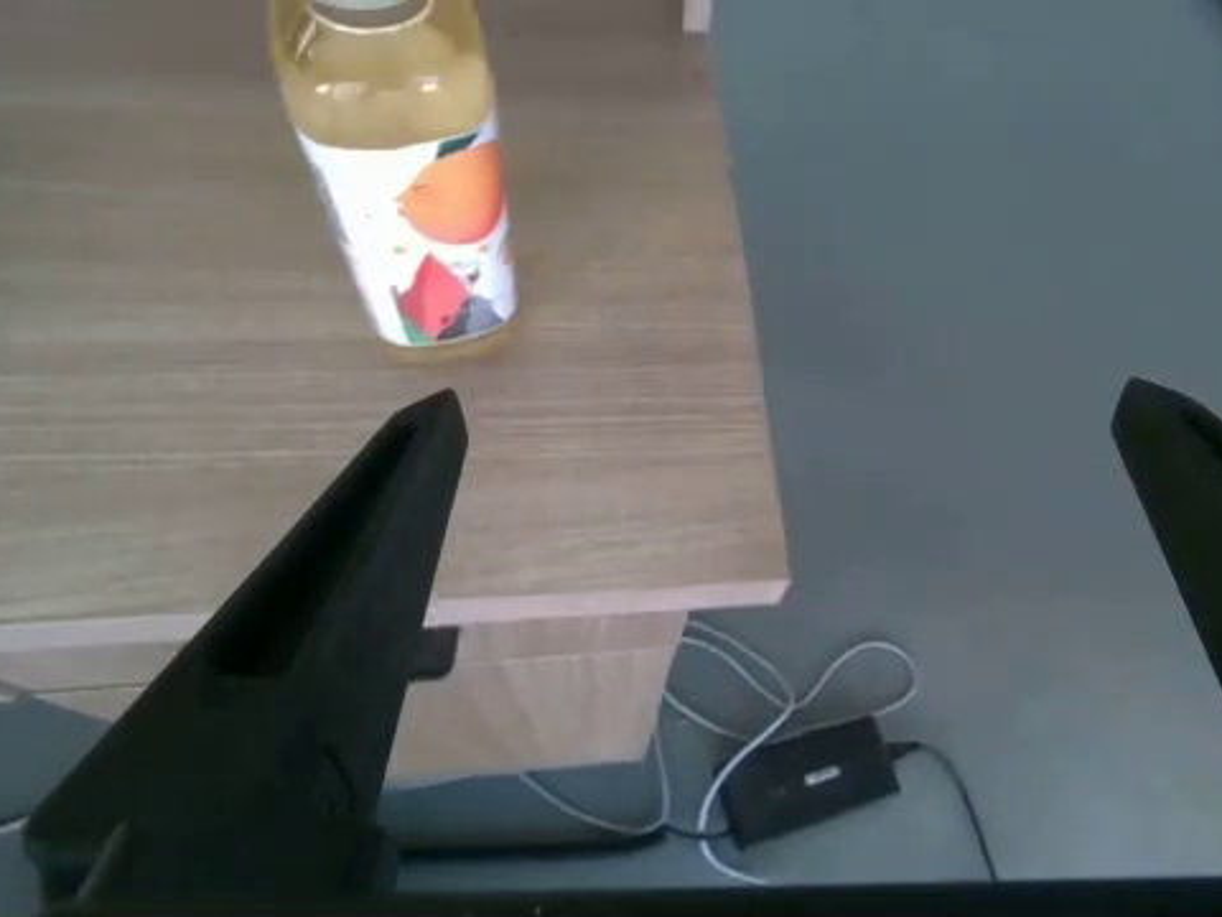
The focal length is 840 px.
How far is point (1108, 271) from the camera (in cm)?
149.7
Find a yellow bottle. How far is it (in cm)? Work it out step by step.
Position in the image: (380, 59)
Edge pixels: (318, 178), (497, 157)
Size in pixels = √((497 − 318)² + (178 − 157)²) = 180 px
Real size ≈ 5.5 cm
Depth = focal length × real size / size in pixels = 840 × 5.5 / 180 = 25.7 cm
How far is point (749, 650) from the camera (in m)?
1.081
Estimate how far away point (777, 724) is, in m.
1.011
